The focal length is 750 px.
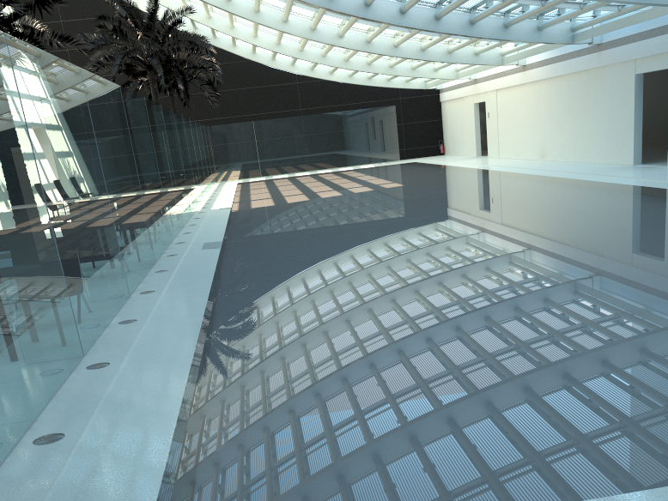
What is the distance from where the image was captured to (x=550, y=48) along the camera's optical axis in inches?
933

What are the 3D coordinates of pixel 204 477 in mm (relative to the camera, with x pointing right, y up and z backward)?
(-712, -1224, -3966)

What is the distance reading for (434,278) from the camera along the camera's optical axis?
874 centimetres

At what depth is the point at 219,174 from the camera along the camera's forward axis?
127ft

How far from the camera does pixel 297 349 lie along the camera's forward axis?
6.36 metres

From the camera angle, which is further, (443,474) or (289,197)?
(289,197)

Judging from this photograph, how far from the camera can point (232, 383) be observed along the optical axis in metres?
5.63

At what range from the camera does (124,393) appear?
5.62 meters

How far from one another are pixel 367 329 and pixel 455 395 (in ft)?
6.67

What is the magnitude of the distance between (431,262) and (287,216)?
8643 millimetres

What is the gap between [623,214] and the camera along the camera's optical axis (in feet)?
39.6

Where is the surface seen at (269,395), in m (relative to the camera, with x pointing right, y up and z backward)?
(-0.46, -1.01, -5.22)

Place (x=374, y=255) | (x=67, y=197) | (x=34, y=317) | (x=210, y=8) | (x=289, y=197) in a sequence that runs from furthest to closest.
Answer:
1. (x=210, y=8)
2. (x=289, y=197)
3. (x=374, y=255)
4. (x=67, y=197)
5. (x=34, y=317)

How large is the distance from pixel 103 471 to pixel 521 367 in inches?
113

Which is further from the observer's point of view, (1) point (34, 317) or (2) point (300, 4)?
(2) point (300, 4)

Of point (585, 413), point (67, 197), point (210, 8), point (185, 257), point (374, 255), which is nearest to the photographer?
point (585, 413)

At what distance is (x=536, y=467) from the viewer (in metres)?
3.60

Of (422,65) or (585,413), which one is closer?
(585,413)

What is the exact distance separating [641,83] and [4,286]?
62.1ft

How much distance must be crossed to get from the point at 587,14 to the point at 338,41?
8371 millimetres

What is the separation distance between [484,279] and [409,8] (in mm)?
13864

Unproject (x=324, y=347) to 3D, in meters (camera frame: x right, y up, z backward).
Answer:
(-0.08, -0.81, -6.31)

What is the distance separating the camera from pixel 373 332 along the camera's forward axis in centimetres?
663
